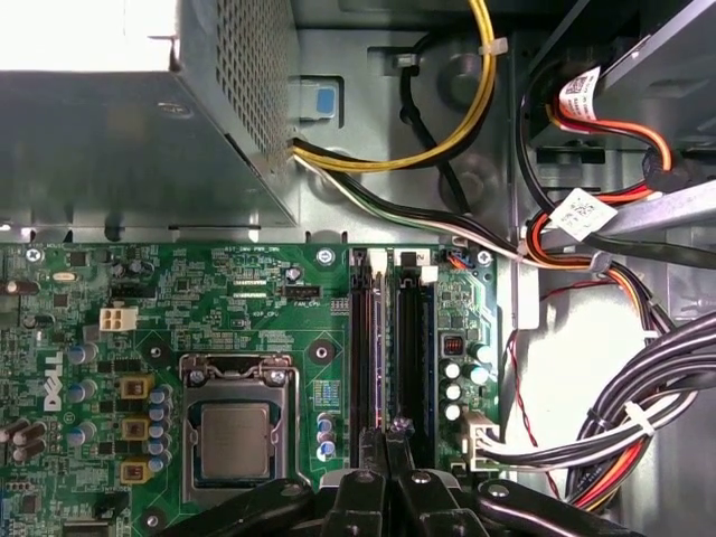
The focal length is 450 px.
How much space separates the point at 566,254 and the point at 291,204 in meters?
0.118

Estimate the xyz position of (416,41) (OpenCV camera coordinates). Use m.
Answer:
(0.030, -0.116, 0.220)

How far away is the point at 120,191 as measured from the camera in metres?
0.138

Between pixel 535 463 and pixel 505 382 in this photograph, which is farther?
pixel 505 382

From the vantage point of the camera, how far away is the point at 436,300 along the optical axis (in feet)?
0.603

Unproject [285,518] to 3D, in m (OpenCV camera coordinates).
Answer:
(-0.014, 0.049, 0.088)

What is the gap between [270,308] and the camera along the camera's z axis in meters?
0.203

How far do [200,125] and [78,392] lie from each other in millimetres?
164

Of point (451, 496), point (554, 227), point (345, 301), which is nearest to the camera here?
point (451, 496)

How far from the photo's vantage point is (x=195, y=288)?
0.664 feet

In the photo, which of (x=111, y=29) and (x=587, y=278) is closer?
(x=111, y=29)

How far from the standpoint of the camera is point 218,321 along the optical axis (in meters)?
0.202

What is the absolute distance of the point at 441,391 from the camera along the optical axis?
193 millimetres

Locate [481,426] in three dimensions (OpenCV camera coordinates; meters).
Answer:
(0.051, 0.062, 0.180)

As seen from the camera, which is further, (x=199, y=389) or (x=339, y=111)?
(x=339, y=111)

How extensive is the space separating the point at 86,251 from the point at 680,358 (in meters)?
0.242

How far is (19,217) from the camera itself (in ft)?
0.608

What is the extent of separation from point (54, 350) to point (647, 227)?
236 mm

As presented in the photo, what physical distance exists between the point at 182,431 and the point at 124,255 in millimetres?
83

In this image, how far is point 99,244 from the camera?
202 mm

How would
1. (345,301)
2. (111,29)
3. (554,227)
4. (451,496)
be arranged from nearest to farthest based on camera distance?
(111,29), (451,496), (554,227), (345,301)

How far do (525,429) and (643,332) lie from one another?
0.246ft

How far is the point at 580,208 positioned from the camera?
131mm
